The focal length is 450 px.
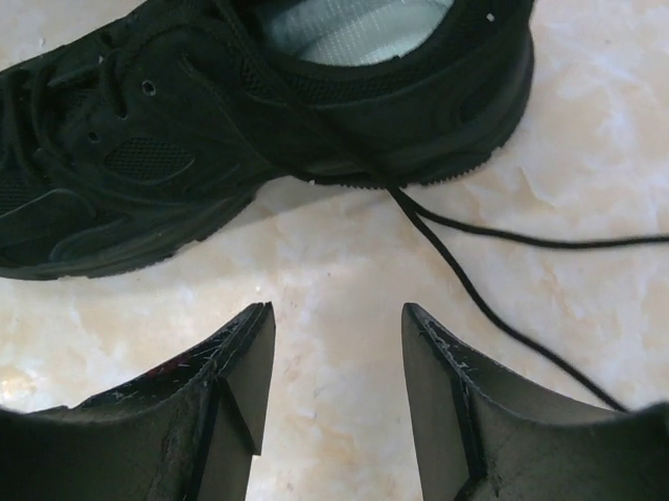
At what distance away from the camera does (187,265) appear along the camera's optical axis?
229mm

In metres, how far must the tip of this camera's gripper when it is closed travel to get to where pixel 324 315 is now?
0.072

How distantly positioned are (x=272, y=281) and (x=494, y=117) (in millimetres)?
125

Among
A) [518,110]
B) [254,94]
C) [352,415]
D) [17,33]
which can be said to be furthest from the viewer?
[17,33]

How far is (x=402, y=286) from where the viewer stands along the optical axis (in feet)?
0.717

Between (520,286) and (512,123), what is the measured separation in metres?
0.076

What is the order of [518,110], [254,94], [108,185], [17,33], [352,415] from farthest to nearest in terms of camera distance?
[17,33], [352,415], [518,110], [108,185], [254,94]

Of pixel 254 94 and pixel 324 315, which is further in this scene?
pixel 324 315

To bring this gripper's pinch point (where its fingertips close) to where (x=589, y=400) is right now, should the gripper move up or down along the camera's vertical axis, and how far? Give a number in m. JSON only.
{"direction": "down", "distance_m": 0.049}

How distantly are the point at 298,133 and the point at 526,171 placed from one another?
12.5 centimetres

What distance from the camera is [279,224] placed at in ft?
0.744

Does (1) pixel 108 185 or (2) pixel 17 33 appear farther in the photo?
(2) pixel 17 33

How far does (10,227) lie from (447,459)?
7.12 inches

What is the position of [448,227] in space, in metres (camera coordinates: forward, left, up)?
(0.219, -0.056, 0.011)

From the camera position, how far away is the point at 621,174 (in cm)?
21.5

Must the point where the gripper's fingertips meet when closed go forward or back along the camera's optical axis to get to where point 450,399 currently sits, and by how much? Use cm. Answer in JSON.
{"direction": "back", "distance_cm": 6.8}

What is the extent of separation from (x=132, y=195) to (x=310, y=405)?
0.407ft

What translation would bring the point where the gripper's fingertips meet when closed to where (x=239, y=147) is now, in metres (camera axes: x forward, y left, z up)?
(0.009, 0.033, 0.057)

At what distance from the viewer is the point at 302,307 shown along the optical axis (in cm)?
22.2

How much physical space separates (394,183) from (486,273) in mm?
62

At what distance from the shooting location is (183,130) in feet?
0.498

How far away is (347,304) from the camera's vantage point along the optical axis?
0.722ft

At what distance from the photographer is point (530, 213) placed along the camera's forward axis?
21.7 centimetres

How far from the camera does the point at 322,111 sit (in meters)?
0.145

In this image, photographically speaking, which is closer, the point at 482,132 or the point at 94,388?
the point at 482,132

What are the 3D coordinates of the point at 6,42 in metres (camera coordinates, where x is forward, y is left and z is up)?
(0.249, 0.179, 0.114)

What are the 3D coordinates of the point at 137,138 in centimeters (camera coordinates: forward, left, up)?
(15.3, 6.6, 3.8)
